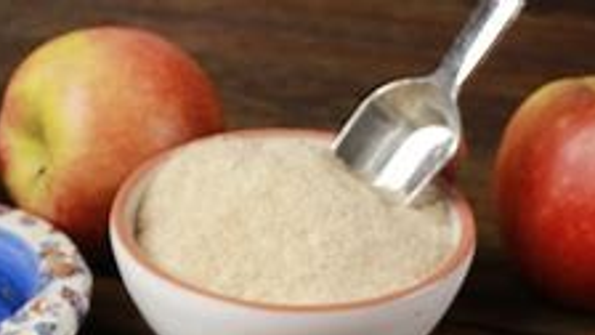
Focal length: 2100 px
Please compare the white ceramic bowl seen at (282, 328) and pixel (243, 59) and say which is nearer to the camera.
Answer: white ceramic bowl seen at (282, 328)
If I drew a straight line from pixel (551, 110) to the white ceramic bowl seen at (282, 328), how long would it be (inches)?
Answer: 4.6
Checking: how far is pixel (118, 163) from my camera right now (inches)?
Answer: 24.9
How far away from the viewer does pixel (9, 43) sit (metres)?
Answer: 0.830
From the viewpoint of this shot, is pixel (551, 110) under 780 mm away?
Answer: yep
